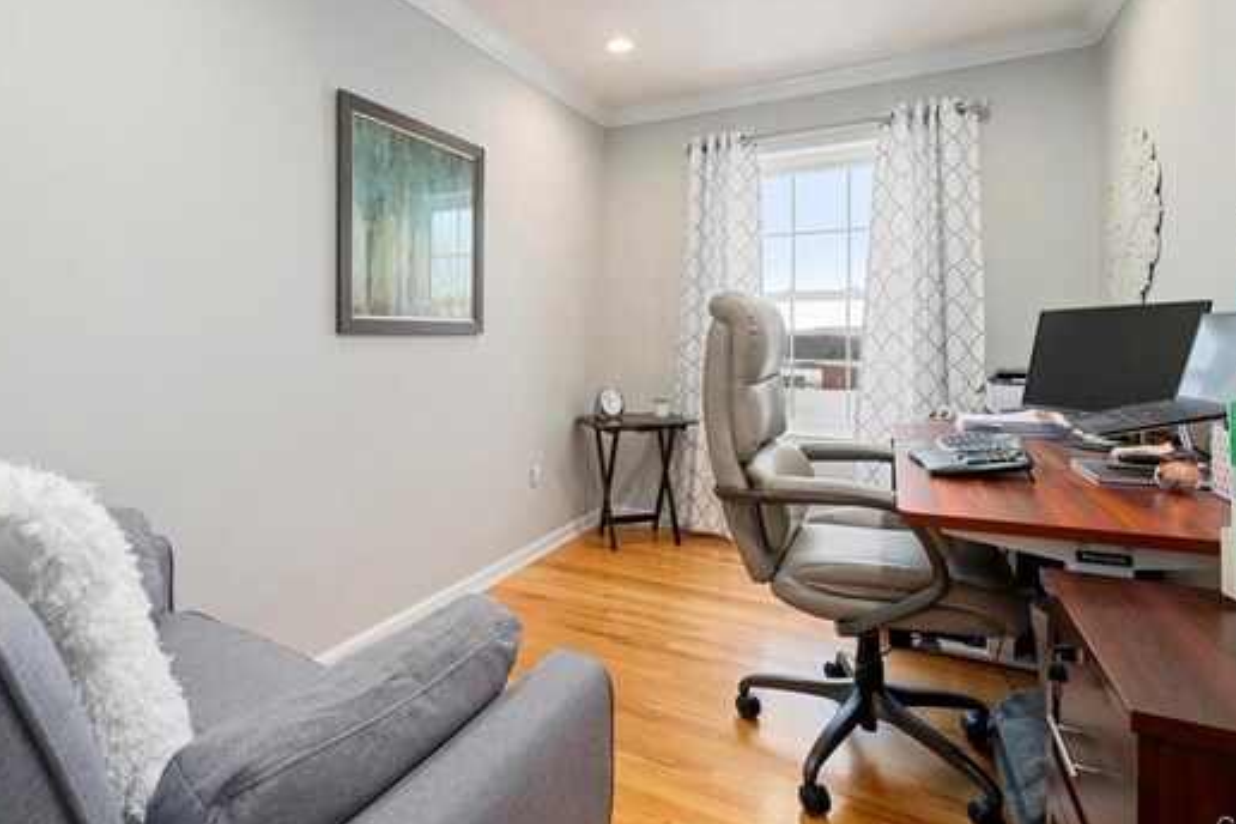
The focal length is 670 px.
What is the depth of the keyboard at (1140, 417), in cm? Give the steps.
Edges: (1076, 429), (1226, 404)
Physical span ≈ 32.9 cm
Span in the image = sqrt((1226 - 1076)^2 + (429 - 404)^2) = 152 px
Distance = focal length * physical span / span in the image = 670 * 32.9 / 152 = 145.0 cm
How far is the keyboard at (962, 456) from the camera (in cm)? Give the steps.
Edges: (907, 453), (1029, 453)
Physical span ≈ 26.5 cm
Span in the image = 1029 - 907 = 122 px
Distance = focal length * physical span / span in the image = 670 * 26.5 / 122 = 145.5 cm
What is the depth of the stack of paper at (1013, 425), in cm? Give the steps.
Edges: (955, 417), (1071, 425)
Physical span ≈ 33.8 cm
Span in the image = sqrt((1071 - 955)^2 + (425 - 417)^2) = 116 px
Distance = focal length * physical span / span in the image = 670 * 33.8 / 116 = 195.2 cm
